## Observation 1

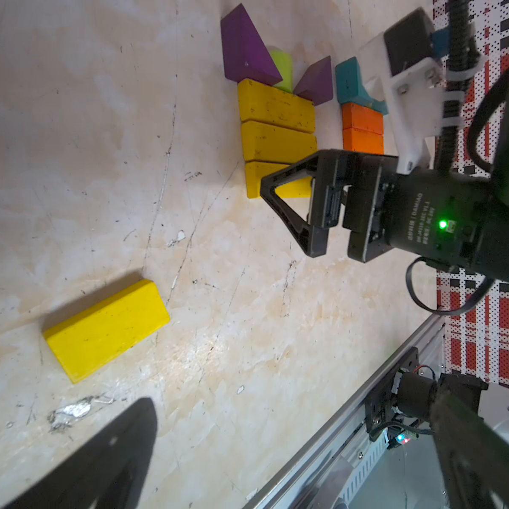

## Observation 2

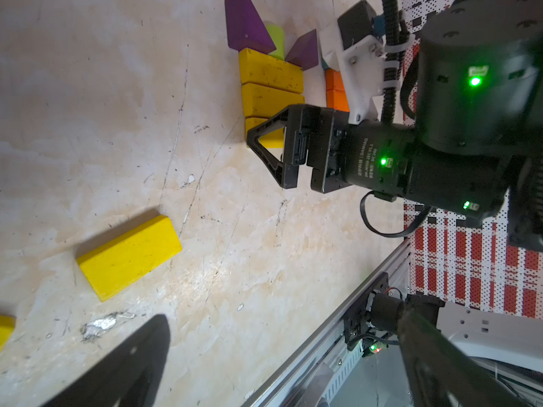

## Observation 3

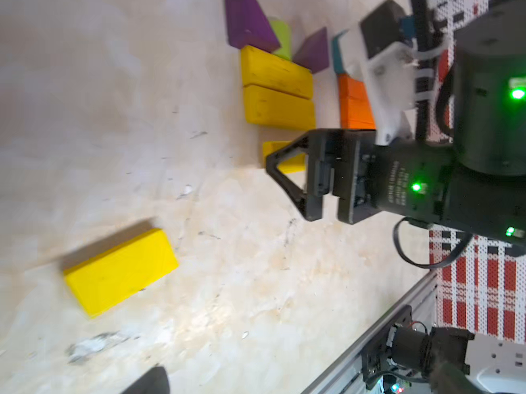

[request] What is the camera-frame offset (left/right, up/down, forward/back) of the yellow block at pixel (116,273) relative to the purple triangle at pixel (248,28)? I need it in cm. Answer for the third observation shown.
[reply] left by 7.5, down by 18.5 and back by 5.3
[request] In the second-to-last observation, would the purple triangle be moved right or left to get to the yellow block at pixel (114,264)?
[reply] left
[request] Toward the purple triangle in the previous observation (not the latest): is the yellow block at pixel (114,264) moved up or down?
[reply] up
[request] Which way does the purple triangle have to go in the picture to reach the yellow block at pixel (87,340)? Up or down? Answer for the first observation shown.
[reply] down
